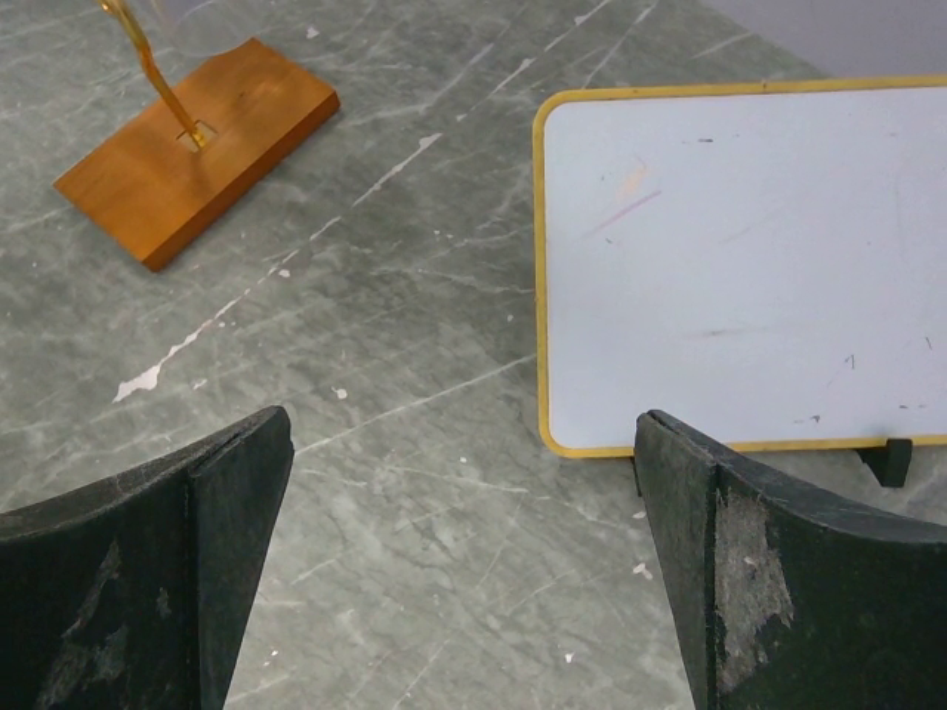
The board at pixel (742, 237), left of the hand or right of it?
Right
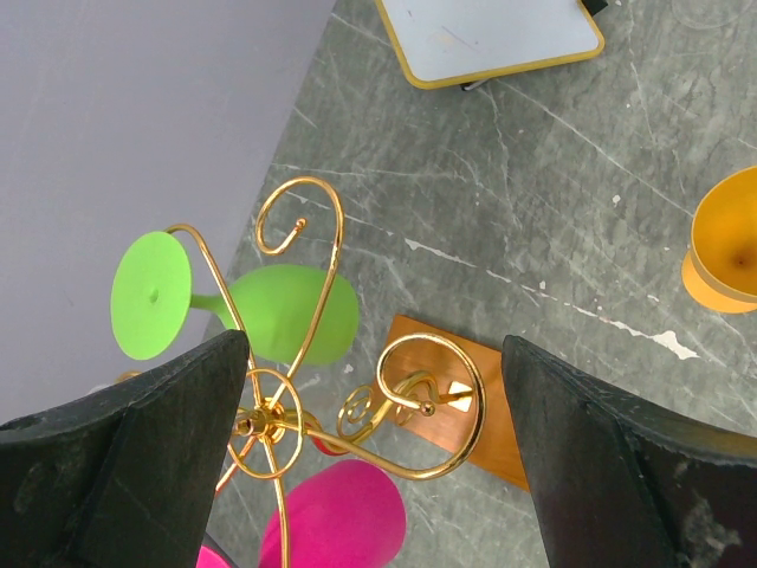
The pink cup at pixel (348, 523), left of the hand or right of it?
Left
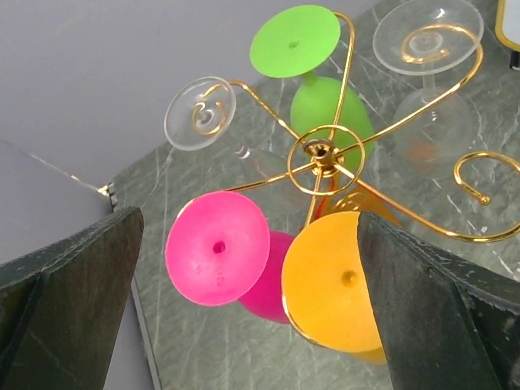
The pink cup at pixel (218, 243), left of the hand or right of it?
Left
